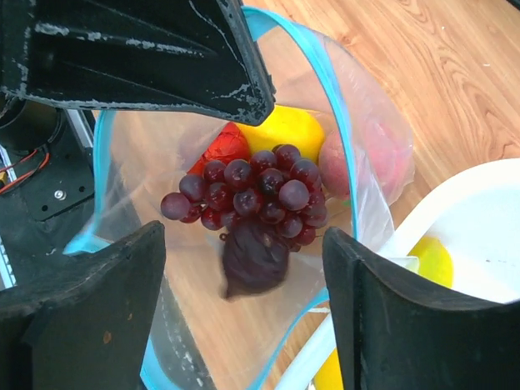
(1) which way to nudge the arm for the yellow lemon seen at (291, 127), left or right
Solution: Right.
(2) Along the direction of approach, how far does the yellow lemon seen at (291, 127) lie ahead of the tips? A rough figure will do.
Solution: Approximately 16 cm.
